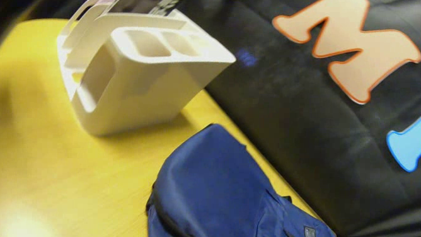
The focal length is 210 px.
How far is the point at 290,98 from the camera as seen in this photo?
0.506m

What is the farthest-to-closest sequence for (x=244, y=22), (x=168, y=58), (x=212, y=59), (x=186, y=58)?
(x=244, y=22)
(x=212, y=59)
(x=186, y=58)
(x=168, y=58)

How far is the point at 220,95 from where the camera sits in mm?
605

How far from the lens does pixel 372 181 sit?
39.7 cm

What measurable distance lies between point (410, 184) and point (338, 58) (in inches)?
18.41

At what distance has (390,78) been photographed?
0.363m

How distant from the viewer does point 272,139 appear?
540 millimetres

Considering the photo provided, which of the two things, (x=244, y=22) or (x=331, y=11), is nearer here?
(x=331, y=11)

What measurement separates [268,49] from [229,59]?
25.3cm

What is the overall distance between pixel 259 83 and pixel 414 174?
1.816ft

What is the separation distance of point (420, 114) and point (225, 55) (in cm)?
52.9

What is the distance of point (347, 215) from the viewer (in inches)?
17.03

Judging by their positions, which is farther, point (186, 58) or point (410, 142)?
point (410, 142)

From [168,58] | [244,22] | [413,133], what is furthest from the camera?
[244,22]

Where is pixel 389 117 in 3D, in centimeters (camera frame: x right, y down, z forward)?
(45.0, -3.1, 37.2)

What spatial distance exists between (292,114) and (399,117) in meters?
0.304

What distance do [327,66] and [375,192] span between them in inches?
17.08

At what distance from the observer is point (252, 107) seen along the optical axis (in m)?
0.558

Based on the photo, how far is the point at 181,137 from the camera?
374 mm

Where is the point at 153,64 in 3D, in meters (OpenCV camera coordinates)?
(-0.062, -0.065, 0.199)

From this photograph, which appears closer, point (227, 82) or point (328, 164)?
point (328, 164)

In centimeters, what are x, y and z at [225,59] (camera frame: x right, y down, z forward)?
(1.8, -10.7, 31.0)

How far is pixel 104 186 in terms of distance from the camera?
0.704ft
